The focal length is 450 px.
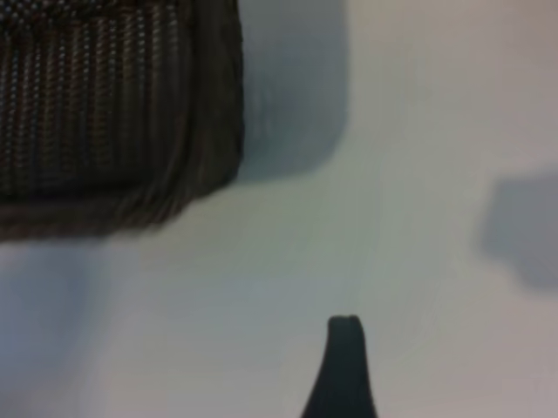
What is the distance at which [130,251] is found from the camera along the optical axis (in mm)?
367

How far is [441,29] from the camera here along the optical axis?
34.7 centimetres

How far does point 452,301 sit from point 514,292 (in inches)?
1.43

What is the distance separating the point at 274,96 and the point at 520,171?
193 millimetres

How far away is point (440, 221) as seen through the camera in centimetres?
30.0

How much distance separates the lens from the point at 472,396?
0.26 m

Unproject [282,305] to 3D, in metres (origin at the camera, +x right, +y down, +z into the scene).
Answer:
(0.000, 0.074, 0.313)

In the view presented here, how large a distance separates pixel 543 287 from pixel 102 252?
323 millimetres

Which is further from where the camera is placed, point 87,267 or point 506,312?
point 87,267

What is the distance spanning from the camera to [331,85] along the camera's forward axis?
0.36 metres

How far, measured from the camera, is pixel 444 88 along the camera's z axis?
1.085ft

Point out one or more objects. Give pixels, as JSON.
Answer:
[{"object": "basket", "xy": [114, 114]}]

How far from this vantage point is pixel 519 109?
309mm

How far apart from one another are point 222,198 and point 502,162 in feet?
0.67

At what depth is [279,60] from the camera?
38.3cm

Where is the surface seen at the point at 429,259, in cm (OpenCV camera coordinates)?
(9.7, 4.0, 29.4)
